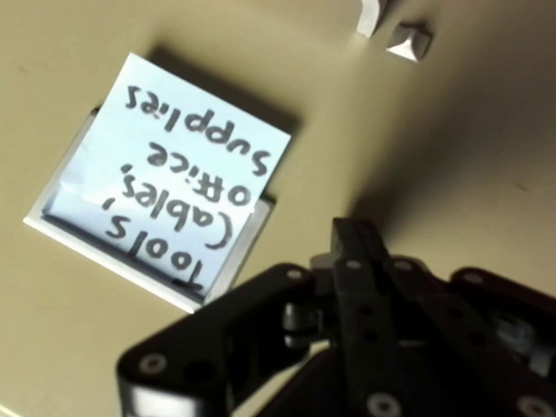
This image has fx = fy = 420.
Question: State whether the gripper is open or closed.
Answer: The gripper appears to be closed.

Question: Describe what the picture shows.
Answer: A black robot gripper is in front of a beige surface with a metal label holder containing a handwritten paper label, seen upside down, and part of a metal handle at the top.

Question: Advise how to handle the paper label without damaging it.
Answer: Grip its edge gently; avoid creasing.

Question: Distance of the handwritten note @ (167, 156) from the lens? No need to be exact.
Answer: 202mm

